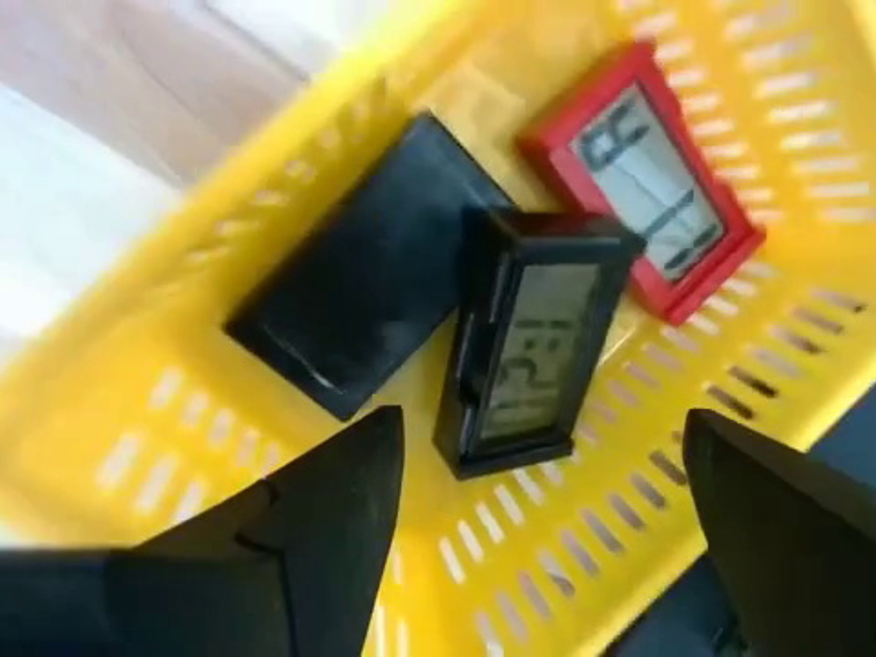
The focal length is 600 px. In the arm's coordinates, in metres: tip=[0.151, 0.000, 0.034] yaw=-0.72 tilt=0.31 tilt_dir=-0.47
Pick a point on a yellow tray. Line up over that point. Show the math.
Yellow tray: pixel (782, 382)
Going straight down, the gripper lands at: (502, 384)
Error right in the picture ≈ 0.065 m
Error up in the picture ≈ -0.003 m
Picture right, in the arm's axes = (cos(yaw), sin(yaw)) = (cos(-0.72), sin(-0.72)) = (0.752, -0.659)
Picture up, in the arm's axes = (-sin(yaw), cos(yaw)) = (0.659, 0.752)
Move = error right · picture right + error up · picture up = 0.065 · (0.752, -0.659) + (-0.003) · (0.659, 0.752) = (0.047, -0.045) m
Target = tip + move = (0.151, 0.000) + (0.047, -0.045) = (0.198, -0.045) m
Length of the move = √(0.047² + (-0.045)²) = 0.065 m
Already lined up (within 0.02 m)? 0.065 ≥ 0.02, so no
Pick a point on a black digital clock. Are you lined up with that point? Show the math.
Black digital clock: pixel (526, 338)
Going straight down, the gripper lands at: (502, 384)
Error right in the picture ≈ 0.005 m
Error up in the picture ≈ 0.010 m
Picture right, in the arm's axes = (cos(yaw), sin(yaw)) = (cos(-0.72), sin(-0.72)) = (0.752, -0.659)
Picture up, in the arm's axes = (-sin(yaw), cos(yaw)) = (0.659, 0.752)
Move = error right · picture right + error up · picture up = 0.005 · (0.752, -0.659) + 0.010 · (0.659, 0.752) = (0.010, 0.004) m
Target = tip + move = (0.151, 0.000) + (0.010, 0.004) = (0.161, 0.004) m
Length of the move = √(0.010² + 0.004²) = 0.011 m
Lined up (within 0.02 m)? 0.011 < 0.02, so yes
